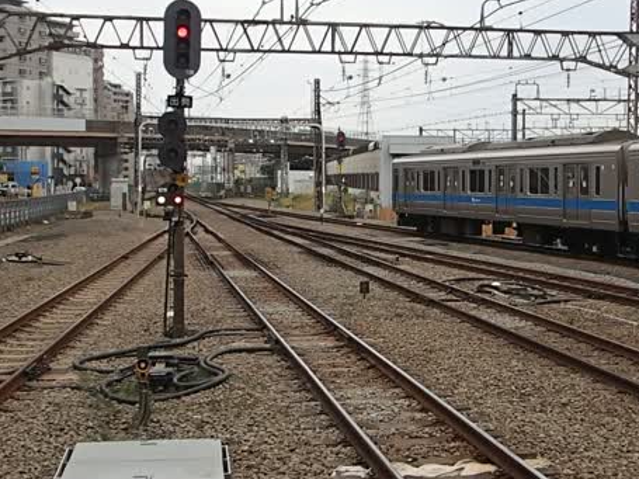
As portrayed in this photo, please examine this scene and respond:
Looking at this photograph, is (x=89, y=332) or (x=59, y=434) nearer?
(x=59, y=434)

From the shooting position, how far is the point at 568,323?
44.4ft

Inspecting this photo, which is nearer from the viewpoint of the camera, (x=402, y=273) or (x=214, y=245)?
(x=402, y=273)

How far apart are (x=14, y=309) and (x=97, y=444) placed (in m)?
9.93

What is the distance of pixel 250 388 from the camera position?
9.26 metres

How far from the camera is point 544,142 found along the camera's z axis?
91.9 feet

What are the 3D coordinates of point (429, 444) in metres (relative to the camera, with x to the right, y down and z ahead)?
(0.80, 1.50, 7.03)

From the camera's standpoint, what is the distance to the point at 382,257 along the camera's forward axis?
1033 inches

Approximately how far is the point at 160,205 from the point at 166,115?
1.21 m

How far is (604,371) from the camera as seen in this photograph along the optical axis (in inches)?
371

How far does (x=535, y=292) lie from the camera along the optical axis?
17179mm

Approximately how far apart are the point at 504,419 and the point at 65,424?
3.57 meters

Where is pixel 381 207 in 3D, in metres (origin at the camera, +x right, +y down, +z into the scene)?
(3.51, -1.83, 54.45)

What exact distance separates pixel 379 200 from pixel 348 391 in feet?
165

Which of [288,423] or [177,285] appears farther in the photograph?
[177,285]

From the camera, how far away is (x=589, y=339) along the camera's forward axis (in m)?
11.7

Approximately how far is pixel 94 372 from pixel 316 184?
186 ft

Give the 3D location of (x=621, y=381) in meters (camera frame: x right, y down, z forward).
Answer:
(2.86, 1.34, 9.05)

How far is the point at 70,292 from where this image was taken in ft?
57.4

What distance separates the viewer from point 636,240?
23523 mm

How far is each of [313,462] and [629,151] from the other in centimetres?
1809

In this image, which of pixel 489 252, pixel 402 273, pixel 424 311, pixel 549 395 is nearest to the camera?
pixel 549 395

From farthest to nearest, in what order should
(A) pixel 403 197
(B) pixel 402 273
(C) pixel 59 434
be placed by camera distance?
1. (A) pixel 403 197
2. (B) pixel 402 273
3. (C) pixel 59 434
